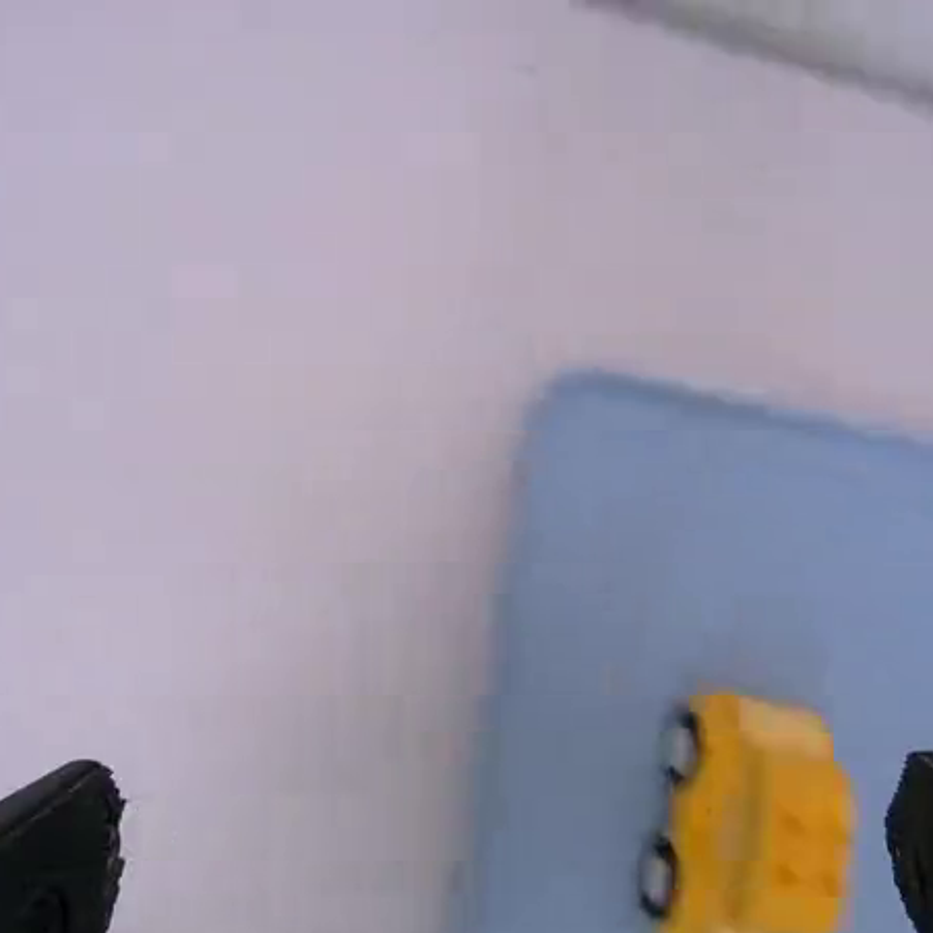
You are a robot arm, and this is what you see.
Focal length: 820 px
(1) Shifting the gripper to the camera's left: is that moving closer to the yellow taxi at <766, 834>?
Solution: No.
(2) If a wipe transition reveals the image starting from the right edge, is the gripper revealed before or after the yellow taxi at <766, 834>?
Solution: After.
